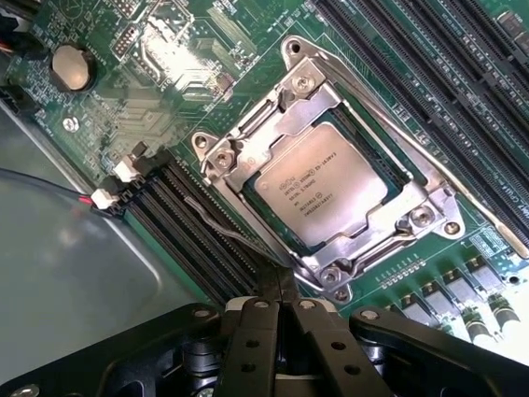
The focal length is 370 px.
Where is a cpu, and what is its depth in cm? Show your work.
Position in the image: (323, 186)
Endpoints: (284, 148), (360, 228)
Span in pixels = √((360 - 284)² + (228 - 148)²) = 110 px
Actual span ≈ 4.6 cm
Distance from the camera = focal length · actual span / span in pixels = 370 · 4.6 / 110 = 15.5 cm
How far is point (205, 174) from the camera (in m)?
0.170
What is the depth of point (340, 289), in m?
0.168
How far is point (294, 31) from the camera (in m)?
0.142
